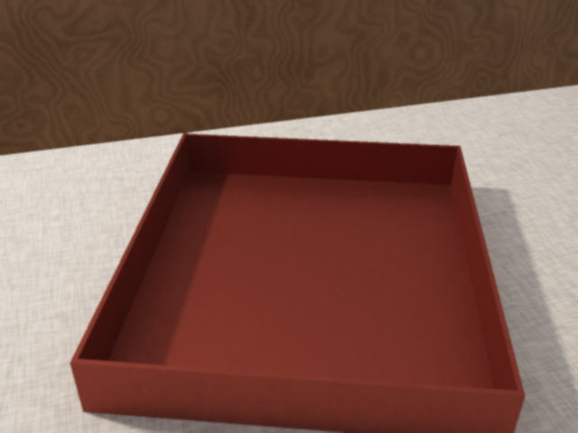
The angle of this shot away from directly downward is 56 deg.
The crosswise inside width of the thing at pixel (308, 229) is 19.6 cm.
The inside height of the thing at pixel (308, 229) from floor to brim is 3.1 cm.
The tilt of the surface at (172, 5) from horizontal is 90 deg.
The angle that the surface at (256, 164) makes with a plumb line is 0 deg.
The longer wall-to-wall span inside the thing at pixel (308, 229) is 22.1 cm.
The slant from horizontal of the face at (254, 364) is 0 deg.
